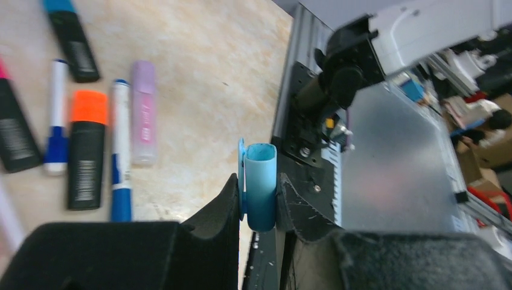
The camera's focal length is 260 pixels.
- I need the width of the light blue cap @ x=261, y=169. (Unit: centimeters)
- 1.7 cm
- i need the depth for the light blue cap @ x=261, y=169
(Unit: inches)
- 4.4 in
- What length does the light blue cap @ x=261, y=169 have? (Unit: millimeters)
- 42 mm
